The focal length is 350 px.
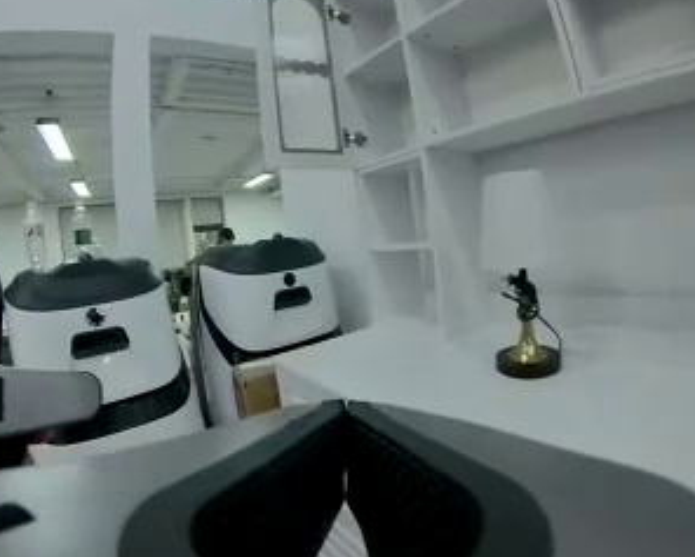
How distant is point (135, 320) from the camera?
3.219 ft

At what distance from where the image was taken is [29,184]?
337.6cm

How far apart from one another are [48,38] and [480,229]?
2483 mm

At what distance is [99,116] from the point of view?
291.7 cm

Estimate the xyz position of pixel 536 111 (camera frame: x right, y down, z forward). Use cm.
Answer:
(37.5, -32.1, 60.3)

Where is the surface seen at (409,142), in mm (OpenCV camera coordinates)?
(220, -474, 1172)

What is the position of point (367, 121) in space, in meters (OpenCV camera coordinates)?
(0.067, -0.518, 1.096)

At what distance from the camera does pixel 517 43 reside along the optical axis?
31.19 inches

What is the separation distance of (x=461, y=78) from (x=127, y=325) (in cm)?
125.5

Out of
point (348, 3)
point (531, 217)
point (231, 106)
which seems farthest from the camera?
point (231, 106)

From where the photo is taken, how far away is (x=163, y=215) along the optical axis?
3.588 m

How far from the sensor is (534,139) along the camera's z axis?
842 mm

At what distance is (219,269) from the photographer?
1.335 m

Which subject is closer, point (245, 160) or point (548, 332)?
point (548, 332)

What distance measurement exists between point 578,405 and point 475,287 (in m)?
0.518

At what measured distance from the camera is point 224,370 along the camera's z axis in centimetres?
131.2

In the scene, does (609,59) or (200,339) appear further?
(200,339)

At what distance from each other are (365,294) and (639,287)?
41.98 inches

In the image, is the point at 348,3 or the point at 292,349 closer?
the point at 348,3

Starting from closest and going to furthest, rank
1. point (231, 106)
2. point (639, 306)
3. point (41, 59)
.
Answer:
point (639, 306) → point (41, 59) → point (231, 106)

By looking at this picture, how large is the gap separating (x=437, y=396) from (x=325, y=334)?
91.8 centimetres

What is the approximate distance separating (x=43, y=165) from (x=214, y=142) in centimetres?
229.6

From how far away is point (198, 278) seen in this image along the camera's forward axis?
141.8cm
